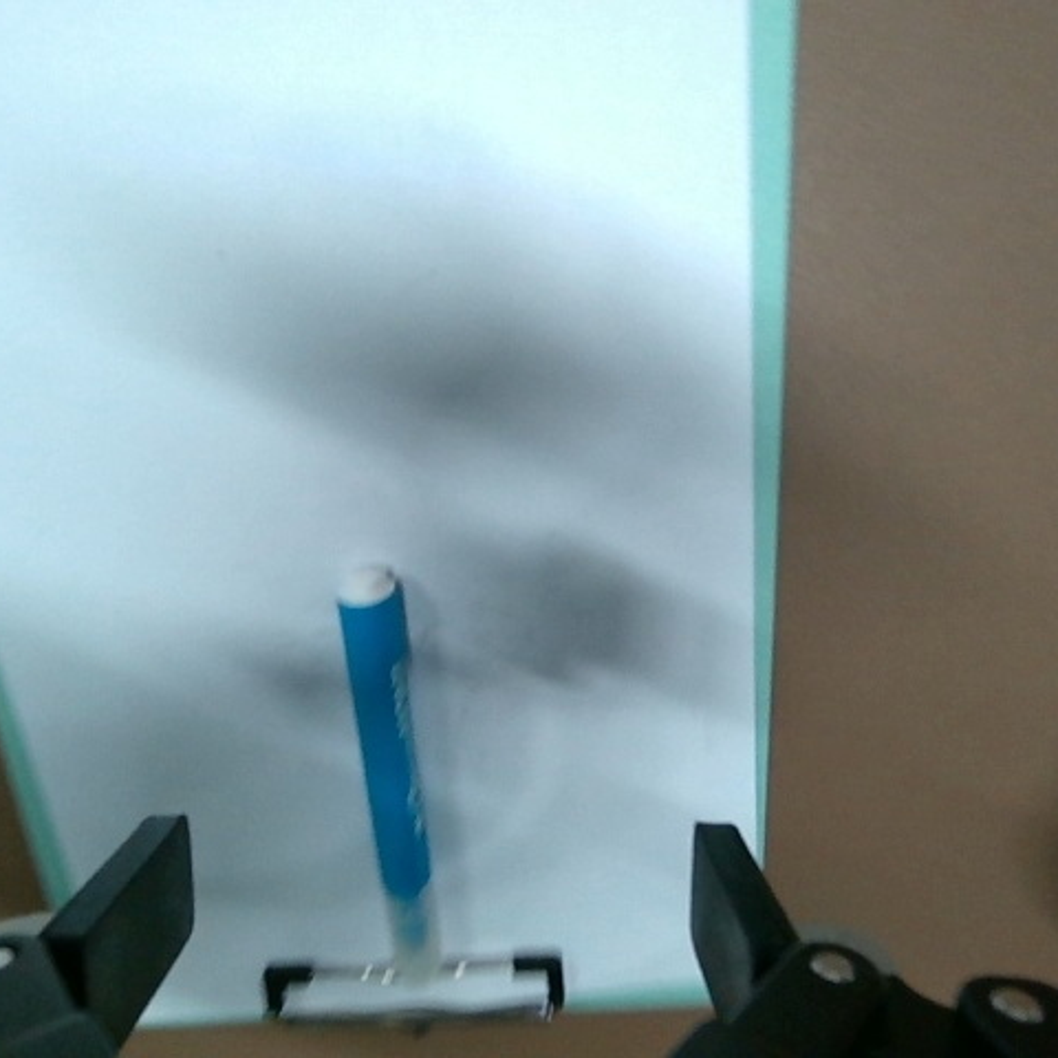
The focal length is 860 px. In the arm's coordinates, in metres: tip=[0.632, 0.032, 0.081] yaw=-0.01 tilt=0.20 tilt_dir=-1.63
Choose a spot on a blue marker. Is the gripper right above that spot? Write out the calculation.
Blue marker: at (386, 750)
Going straight down, the gripper lands at: (466, 662)
Gap right in the picture ≈ -0.022 m
Gap up in the picture ≈ -0.019 m
Picture right, in the arm's axes = (cos(yaw), sin(yaw)) = (cos(-0.01), sin(-0.01)) = (1.000, -0.010)
Picture up, in the arm's axes = (-sin(yaw), cos(yaw)) = (0.010, 1.000)
Move = gap right · picture right + gap up · picture up = -0.022 · (1.000, -0.010) + (-0.019) · (0.010, 1.000) = (-0.022, -0.019) m
Goal = tip + move = (0.632, 0.032) + (-0.022, -0.019) = (0.610, 0.013) m
Length of the move = √((-0.022)² + (-0.019)²) = 0.029 m
Lined up (within 0.02 m)? 0.029 ≥ 0.02, so no
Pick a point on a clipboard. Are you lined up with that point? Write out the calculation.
Clipboard: at (523, 265)
Going straight down, the gripper lands at: (466, 662)
Gap right in the picture ≈ 0.015 m
Gap up in the picture ≈ 0.105 m
Picture right, in the arm's axes = (cos(yaw), sin(yaw)) = (cos(-0.01), sin(-0.01)) = (1.000, -0.010)
Picture up, in the arm's axes = (-sin(yaw), cos(yaw)) = (0.010, 1.000)
Move = gap right · picture right + gap up · picture up = 0.015 · (1.000, -0.010) + 0.105 · (0.010, 1.000) = (0.016, 0.105) m
Goal = tip + move = (0.632, 0.032) + (0.016, 0.105) = (0.648, 0.137) m
Length of the move = √(0.016² + 0.105²) = 0.106 m
Lined up (within 0.02 m)? 0.106 ≥ 0.02, so no
